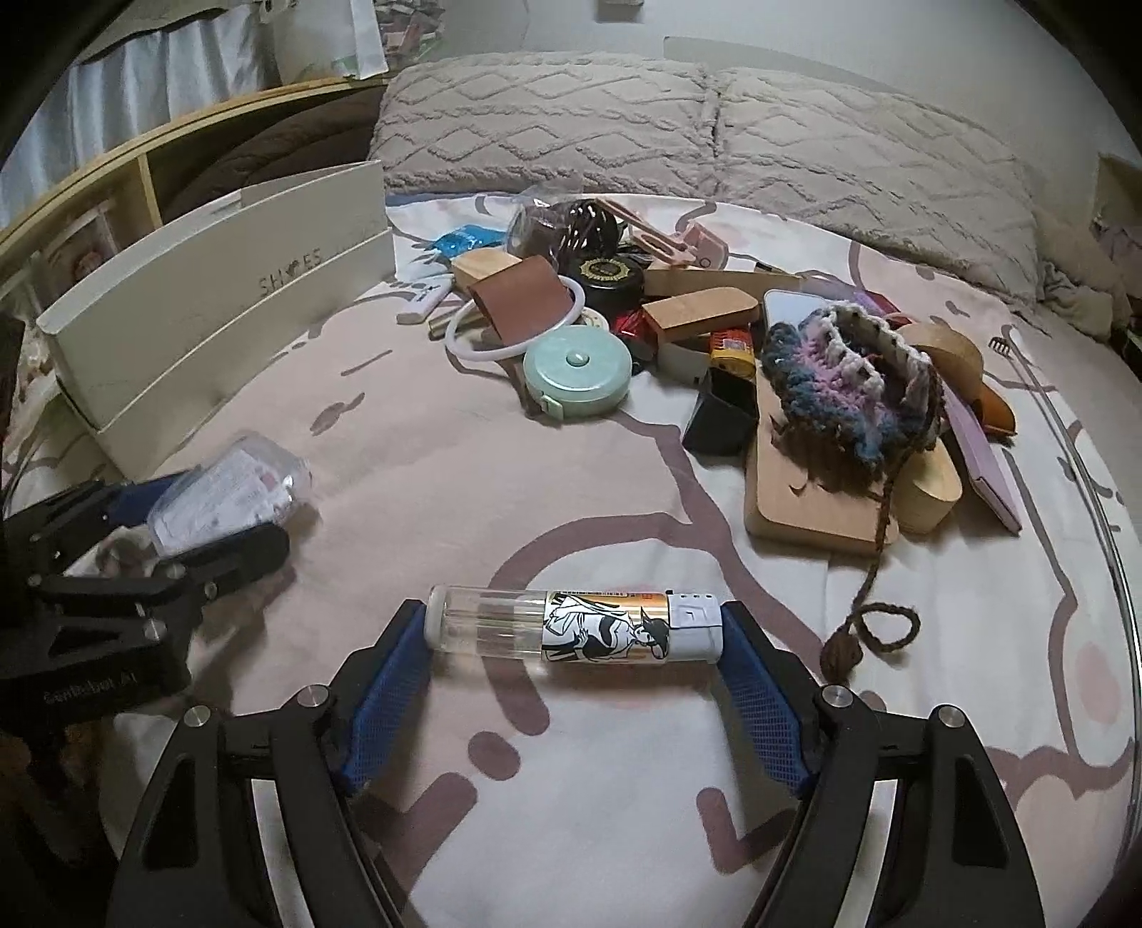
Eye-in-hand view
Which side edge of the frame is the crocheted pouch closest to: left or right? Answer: right
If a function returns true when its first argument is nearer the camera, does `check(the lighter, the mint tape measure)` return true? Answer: yes
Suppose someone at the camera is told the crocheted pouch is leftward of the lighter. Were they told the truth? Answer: no
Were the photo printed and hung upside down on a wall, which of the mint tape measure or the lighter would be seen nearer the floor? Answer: the mint tape measure
